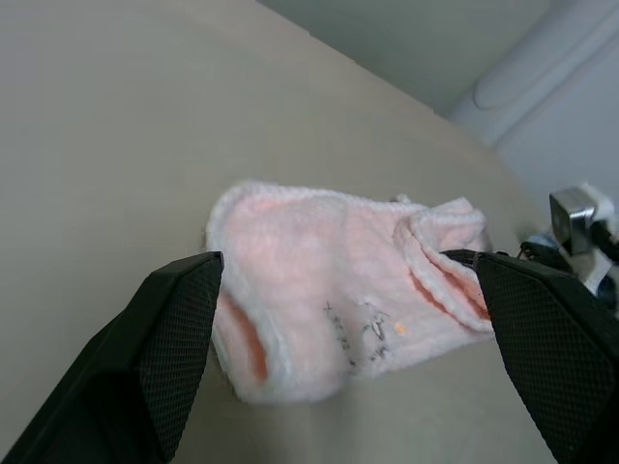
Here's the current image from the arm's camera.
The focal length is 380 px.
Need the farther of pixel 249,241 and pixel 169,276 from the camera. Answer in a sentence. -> The farther one is pixel 249,241.
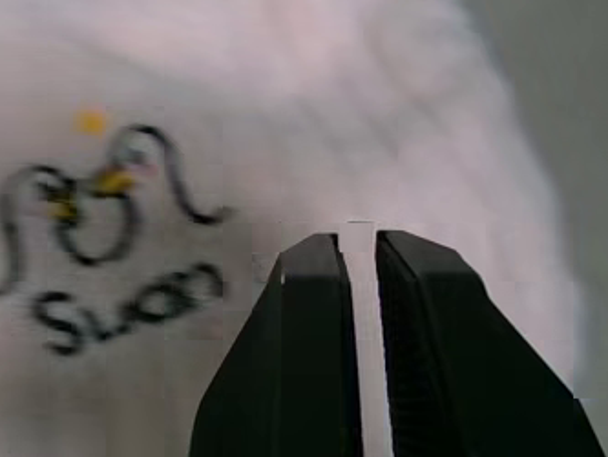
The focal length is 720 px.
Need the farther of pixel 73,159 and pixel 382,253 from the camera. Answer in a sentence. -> The farther one is pixel 73,159.
